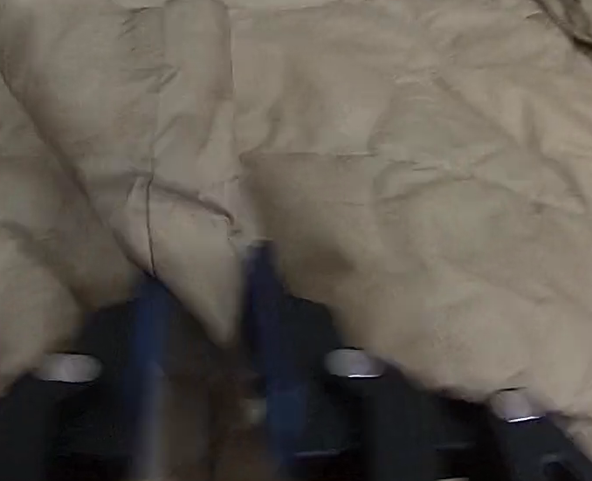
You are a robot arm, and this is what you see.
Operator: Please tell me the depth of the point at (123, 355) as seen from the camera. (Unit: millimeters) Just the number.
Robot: 92
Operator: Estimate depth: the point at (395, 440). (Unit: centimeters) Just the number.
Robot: 7.4
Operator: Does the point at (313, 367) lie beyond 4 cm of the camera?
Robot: Yes.
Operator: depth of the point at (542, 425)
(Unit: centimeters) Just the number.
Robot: 7.8
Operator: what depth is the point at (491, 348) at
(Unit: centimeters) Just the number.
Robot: 14.8
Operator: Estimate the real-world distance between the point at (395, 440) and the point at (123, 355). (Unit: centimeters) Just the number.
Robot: 4.9
